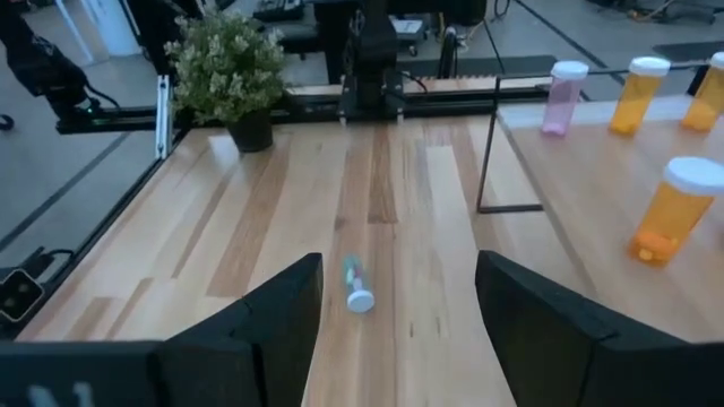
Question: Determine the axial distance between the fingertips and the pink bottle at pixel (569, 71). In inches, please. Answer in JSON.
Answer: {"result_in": 8.9}

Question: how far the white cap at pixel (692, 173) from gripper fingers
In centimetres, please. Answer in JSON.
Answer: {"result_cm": 18.0}

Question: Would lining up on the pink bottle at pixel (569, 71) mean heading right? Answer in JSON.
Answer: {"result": true}

